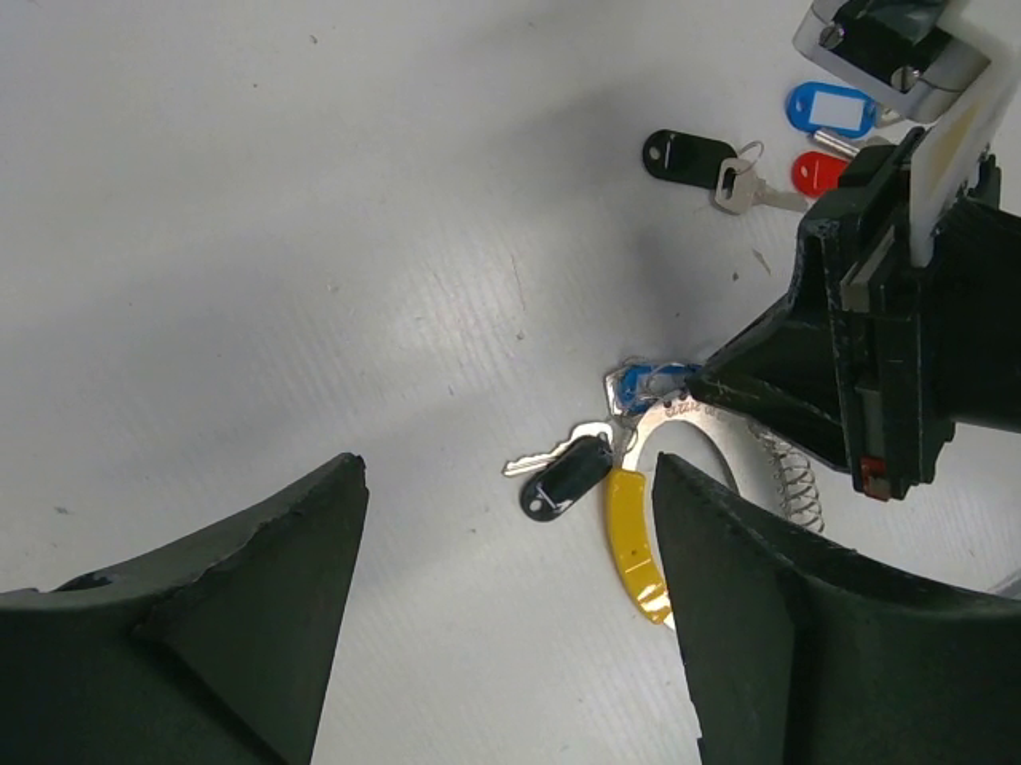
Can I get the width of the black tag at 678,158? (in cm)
2.2 centimetres.
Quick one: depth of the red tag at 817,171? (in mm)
303 millimetres.
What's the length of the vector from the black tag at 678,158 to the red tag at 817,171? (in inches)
2.9 inches.
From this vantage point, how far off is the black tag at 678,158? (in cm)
28.5 centimetres.
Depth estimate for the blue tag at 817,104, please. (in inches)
11.8 inches.
